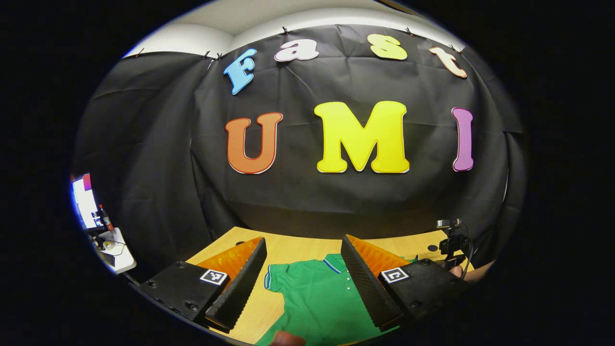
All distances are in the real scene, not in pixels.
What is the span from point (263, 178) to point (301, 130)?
0.879 ft

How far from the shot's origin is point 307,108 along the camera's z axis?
538mm

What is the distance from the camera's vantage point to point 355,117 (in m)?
0.491

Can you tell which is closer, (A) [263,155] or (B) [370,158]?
(B) [370,158]

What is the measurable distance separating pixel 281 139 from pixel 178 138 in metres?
0.573

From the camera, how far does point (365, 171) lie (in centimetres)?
51.8

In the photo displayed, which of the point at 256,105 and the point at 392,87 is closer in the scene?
the point at 392,87

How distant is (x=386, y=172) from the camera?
0.499m

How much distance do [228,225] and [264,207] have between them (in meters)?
0.293

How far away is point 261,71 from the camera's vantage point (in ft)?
1.866

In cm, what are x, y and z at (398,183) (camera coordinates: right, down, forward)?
(34.3, 3.4, 49.4)

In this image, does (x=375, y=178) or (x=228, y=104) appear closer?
(x=375, y=178)

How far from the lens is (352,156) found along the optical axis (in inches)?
20.48

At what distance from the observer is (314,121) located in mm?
538

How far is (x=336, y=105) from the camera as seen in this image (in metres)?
0.501

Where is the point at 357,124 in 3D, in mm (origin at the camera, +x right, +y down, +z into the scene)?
(185, -204, 493)

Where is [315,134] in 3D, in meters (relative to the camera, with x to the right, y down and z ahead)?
(0.037, -0.170, 0.545)

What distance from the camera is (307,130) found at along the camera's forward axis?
55.1cm

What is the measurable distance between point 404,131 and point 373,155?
16.3cm

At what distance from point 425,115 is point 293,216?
71.6cm

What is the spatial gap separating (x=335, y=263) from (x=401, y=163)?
464 mm
